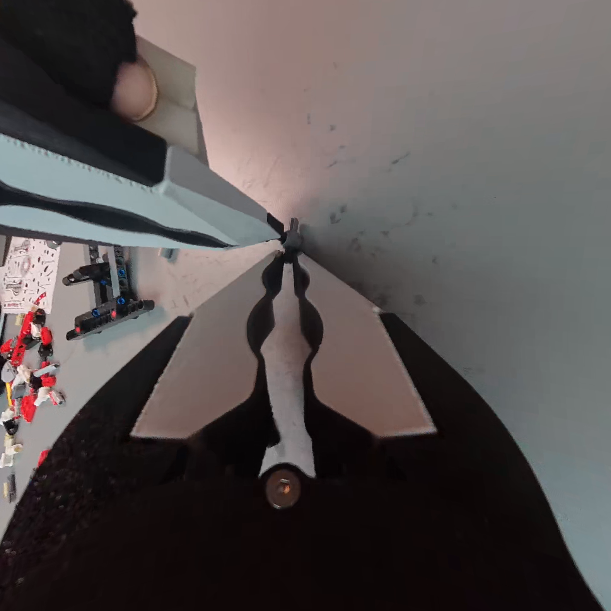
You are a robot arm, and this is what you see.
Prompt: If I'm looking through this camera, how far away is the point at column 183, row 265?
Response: About 0.199 meters.

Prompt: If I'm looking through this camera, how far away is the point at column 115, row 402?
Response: About 0.070 meters.

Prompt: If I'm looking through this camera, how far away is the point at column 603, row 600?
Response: About 0.091 meters.

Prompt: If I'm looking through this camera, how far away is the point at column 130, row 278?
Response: About 0.229 meters.

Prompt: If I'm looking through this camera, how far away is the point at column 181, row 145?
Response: About 0.097 meters.

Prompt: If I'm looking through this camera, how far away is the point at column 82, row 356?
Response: About 0.251 meters.

